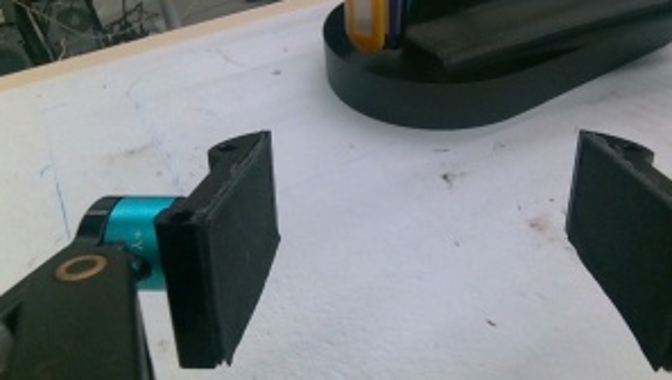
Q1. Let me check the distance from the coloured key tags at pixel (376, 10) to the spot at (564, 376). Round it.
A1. 0.22 m

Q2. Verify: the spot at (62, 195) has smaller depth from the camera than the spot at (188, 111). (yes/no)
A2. Yes

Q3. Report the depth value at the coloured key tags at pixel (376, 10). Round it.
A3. 0.29 m

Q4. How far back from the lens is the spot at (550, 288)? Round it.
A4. 0.19 m

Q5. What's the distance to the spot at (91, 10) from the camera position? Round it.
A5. 1.48 m

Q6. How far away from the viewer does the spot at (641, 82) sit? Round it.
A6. 0.29 m

